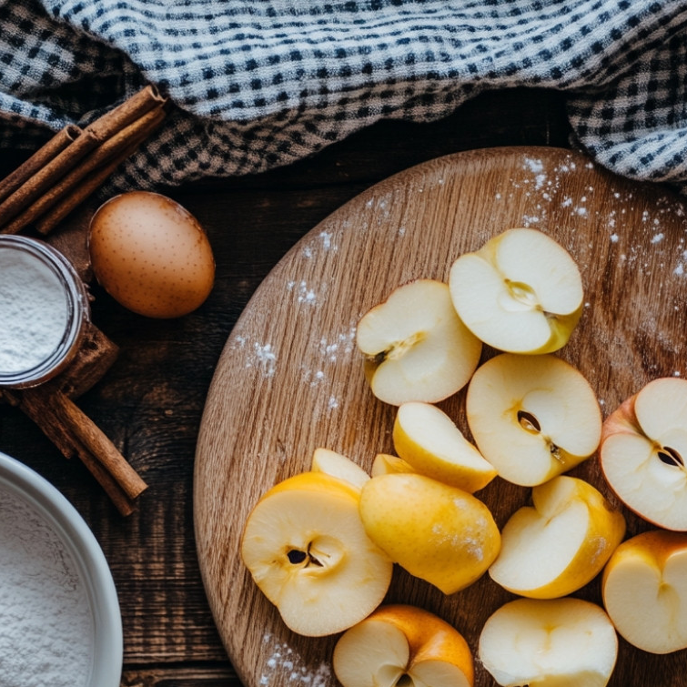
### does the sliced apple at [314, 555] exceed 0.9 m in distance from the camera
no

### Depth to the glass jar rim at [68, 296], please. Use m.
0.538

### 1 m — is pixel [482, 632] closer than that to the camera?
yes

### In three-dimensional space, how far apart are the glass jar rim at [68, 296] and the bundle of cinnamon sticks at [62, 173], in m?
0.053

### What depth does the camera see the bundle of cinnamon sticks at [62, 173] at, in m?
0.551

### Looking at this photo, what's the depth of the cinnamon stick at [55, 171], in m?
0.549

### What's the camera's distance to pixel [193, 670], in m?
0.574

